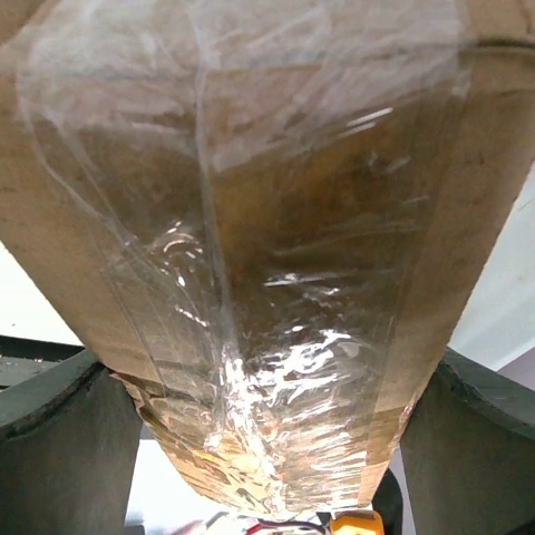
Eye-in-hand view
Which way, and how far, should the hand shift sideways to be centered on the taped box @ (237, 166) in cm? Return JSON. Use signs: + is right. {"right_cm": -0.2}
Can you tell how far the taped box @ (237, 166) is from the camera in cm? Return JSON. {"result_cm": 5.3}
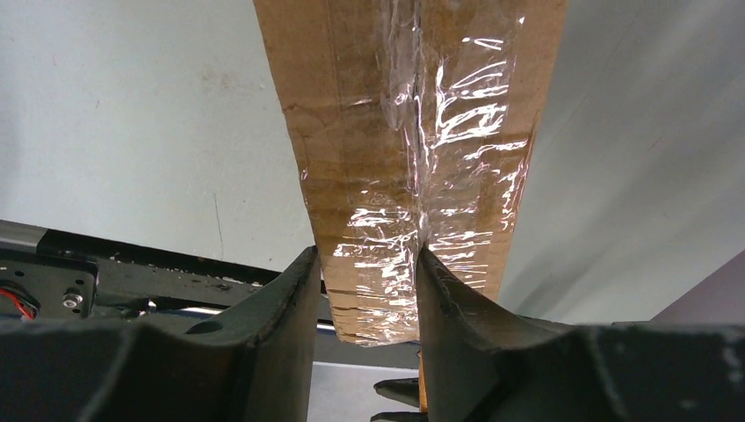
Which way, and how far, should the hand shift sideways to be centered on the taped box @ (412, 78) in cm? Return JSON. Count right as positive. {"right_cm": 1.3}
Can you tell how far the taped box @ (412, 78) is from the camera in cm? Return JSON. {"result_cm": 10.2}
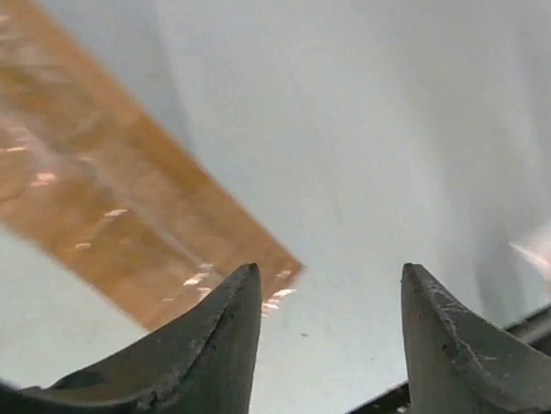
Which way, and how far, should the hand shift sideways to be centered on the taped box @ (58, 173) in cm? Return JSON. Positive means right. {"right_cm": -11.8}
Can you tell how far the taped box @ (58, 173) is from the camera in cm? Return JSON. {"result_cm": 23.5}
